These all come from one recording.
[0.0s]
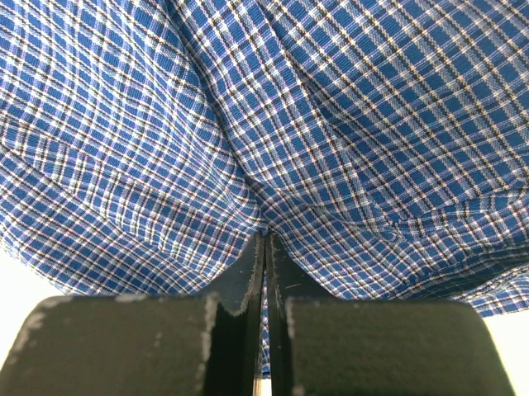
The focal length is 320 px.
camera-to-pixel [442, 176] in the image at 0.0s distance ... 10.8 centimetres
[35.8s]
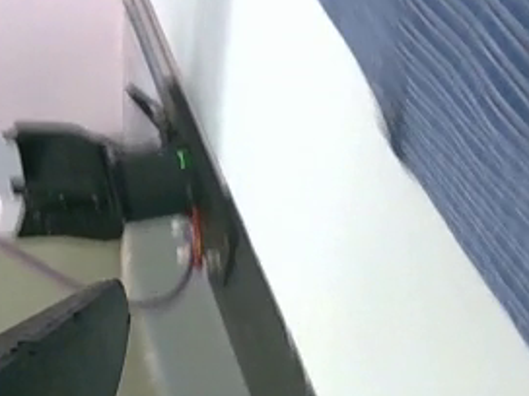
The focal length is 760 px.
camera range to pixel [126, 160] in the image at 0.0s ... 13.6 centimetres
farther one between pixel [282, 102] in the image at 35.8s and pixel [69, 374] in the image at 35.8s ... Pixel [282, 102] in the image at 35.8s
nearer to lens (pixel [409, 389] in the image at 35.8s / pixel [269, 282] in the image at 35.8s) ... Pixel [409, 389] in the image at 35.8s
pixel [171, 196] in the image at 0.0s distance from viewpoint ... 14.2 centimetres
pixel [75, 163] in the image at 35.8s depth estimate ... 60.4 centimetres
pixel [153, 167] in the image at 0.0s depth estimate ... 13.6 centimetres
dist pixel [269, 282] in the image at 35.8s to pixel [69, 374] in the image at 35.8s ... 43.1 centimetres
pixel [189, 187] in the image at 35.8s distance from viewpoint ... 65.1 centimetres
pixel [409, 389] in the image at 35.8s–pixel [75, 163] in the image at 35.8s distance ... 34.3 centimetres
